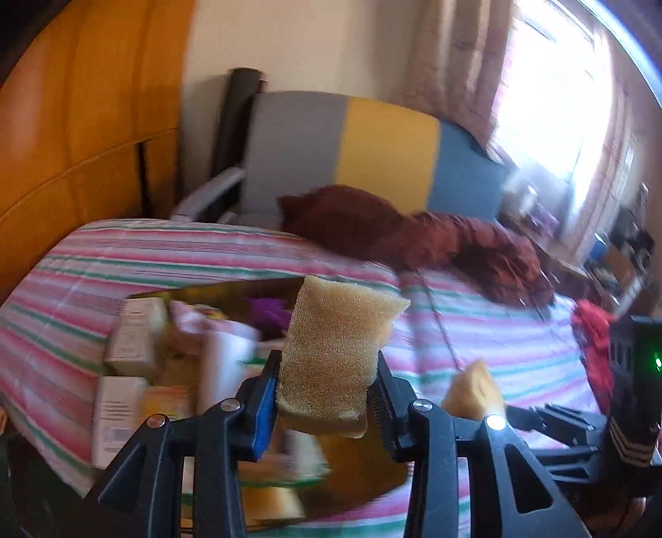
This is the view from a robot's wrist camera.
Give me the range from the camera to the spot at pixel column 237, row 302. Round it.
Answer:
33 centimetres
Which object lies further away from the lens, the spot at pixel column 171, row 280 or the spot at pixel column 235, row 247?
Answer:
the spot at pixel column 235, row 247
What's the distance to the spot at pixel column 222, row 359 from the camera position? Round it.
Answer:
18 centimetres
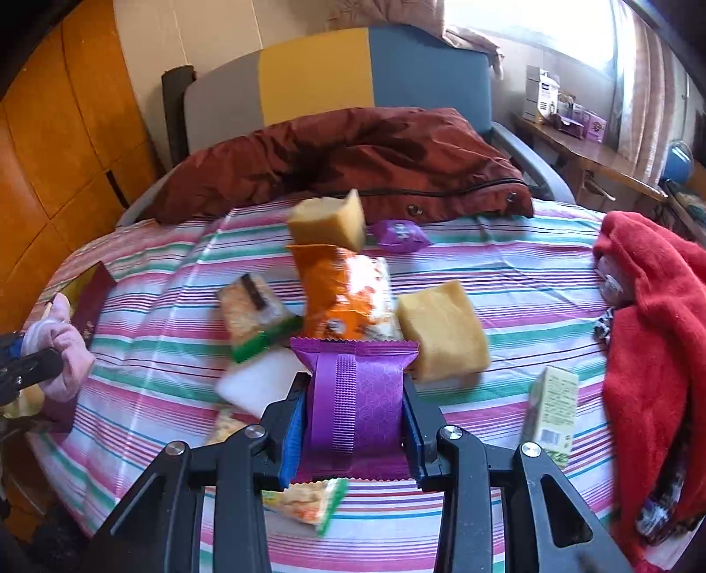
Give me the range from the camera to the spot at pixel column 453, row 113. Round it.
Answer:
29 centimetres
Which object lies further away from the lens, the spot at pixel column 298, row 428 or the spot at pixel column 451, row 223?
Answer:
the spot at pixel column 451, row 223
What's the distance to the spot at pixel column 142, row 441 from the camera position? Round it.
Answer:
16 centimetres
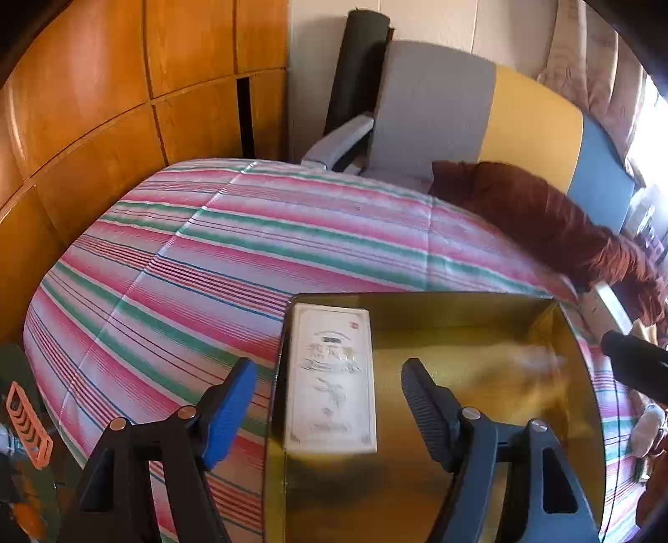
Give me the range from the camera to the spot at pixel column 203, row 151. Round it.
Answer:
70 centimetres
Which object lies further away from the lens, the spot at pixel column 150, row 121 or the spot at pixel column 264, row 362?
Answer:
the spot at pixel column 150, row 121
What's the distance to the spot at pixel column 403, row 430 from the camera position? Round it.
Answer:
17 centimetres
